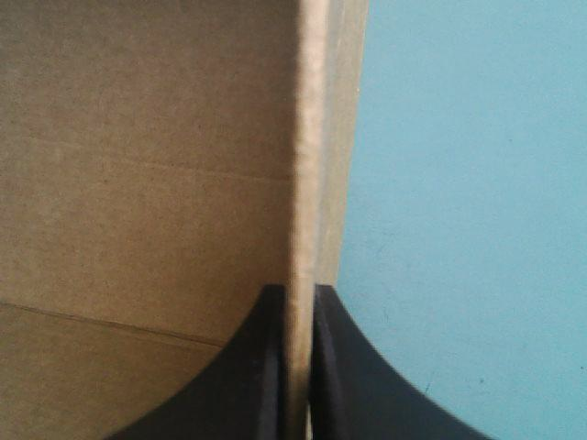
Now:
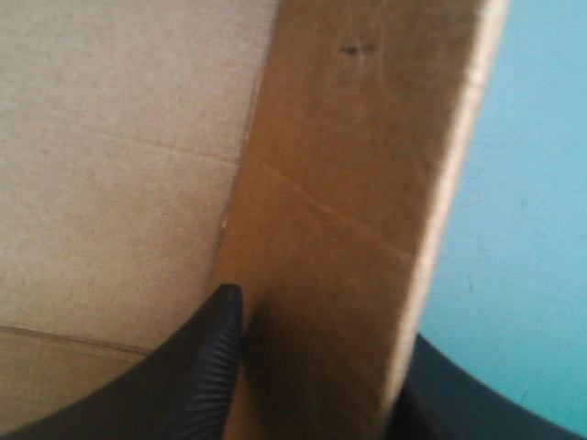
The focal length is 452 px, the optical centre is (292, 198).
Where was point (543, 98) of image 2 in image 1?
[420, 211]
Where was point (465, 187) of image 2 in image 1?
[386, 256]
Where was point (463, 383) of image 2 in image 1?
on the gripper
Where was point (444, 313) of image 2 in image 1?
[382, 331]
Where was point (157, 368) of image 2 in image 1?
on the gripper
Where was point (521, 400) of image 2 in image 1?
[436, 391]
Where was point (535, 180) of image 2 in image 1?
[423, 253]
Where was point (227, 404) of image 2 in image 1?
on the gripper
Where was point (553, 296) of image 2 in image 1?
[444, 321]
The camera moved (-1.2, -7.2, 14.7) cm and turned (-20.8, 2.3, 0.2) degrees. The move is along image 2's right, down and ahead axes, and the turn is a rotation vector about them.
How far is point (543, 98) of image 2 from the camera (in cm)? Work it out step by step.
Same point in image 1: (420, 211)
Lens distortion: small
With the camera's turn undone = (420, 211) rotated by (20.8, -2.3, -0.2) degrees = (407, 41)
Shift in x = 407 - 543 = -136 px
Pixels from centre = 407 - 292 = 115 px
Depth = (focal length × move right - pixels from centre × move ahead) / shift = (452 × (-1.2) - 115 × 14.7) / (-136) = (-542.4 - 1690.5) / (-136) = -2232.9 / (-136) = 16.4 cm
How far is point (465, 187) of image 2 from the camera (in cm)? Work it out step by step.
Same point in image 1: (386, 256)
Lens distortion: small
With the camera's turn undone = (386, 256) rotated by (20.8, -2.3, -0.2) degrees = (369, 89)
Shift in y = 89 - 187 = -98 px
Pixels from centre = 89 - 198 = -109 px
Depth = (focal length × move down - pixels from centre × move ahead) / shift = (452 × (-7.2) - (-109) × 14.7) / (-98) = (-3254.4 - (-1602.3)) / (-98) = -1652.1 / (-98) = 16.9 cm
